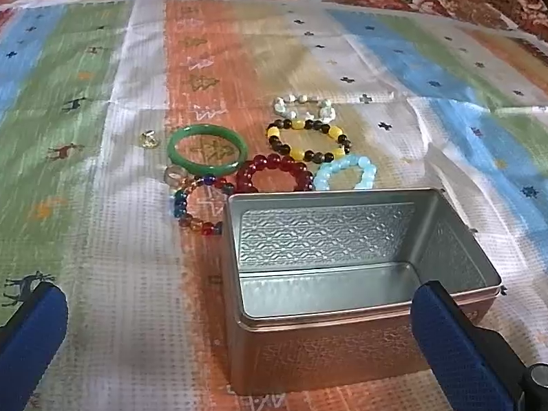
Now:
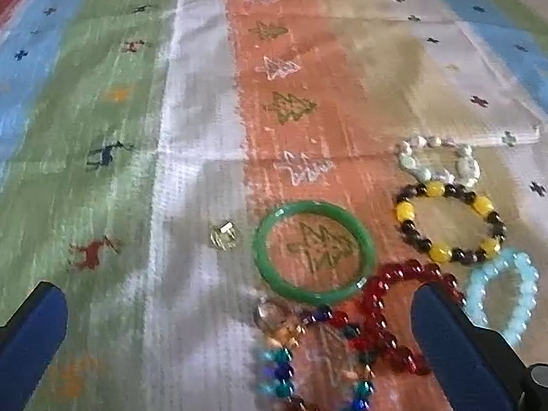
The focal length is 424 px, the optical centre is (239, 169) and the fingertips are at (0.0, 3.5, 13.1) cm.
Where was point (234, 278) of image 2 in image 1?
[153, 161]
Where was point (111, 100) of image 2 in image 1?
[78, 79]
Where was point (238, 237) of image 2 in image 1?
[158, 143]
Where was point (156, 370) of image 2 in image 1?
[99, 198]
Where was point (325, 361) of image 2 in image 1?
[209, 203]
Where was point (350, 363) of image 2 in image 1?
[225, 204]
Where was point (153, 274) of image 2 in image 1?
[102, 159]
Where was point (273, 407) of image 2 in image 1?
[172, 221]
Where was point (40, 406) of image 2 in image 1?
[21, 222]
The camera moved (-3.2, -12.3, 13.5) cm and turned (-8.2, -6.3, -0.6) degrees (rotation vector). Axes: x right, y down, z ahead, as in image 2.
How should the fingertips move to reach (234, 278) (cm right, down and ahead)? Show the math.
Same point in image 1: (153, 161)
Lens distortion: small
Corrected for the turn = (153, 161) rotated by (8.2, 6.3, 0.6) degrees = (200, 100)
Parallax in y = 100 - 278 = -178 px
Pixels from centre = 100 - 169 = -69 px
Depth = (focal length * move down - pixels from centre * move ahead) / parallax = (424 * (-12.3) - (-69) * 13.5) / (-178) = (-5215.2 - (-931.5)) / (-178) = -4283.7 / (-178) = 24.1 cm
Right of the camera = (x - centre x) * depth / focal length = (234 - 239) * 24.1 / 424 = -0.3 cm
Down from the camera = (y - centre y) * depth / focal length = (278 - 169) * 24.1 / 424 = 6.2 cm
Offset = (right, down, depth) - fingertips = (-0.3, 6.2, 24.1) - (0.0, 3.5, 13.1) = (-0.3, 2.7, 11.0) cm
Between the fingers? no
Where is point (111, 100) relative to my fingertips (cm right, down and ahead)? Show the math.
Same point in image 1: (78, 79)
Lens distortion: too large to triangulate
Depth ~ 34.7 cm
Right of the camera ~ -10.9 cm
Down from the camera ~ -5.9 cm
Offset = (right, down, depth) - fingertips = (-10.9, -5.9, 34.7) - (0.0, 3.5, 13.1) = (-10.9, -9.4, 21.6) cm
Between the fingers? no
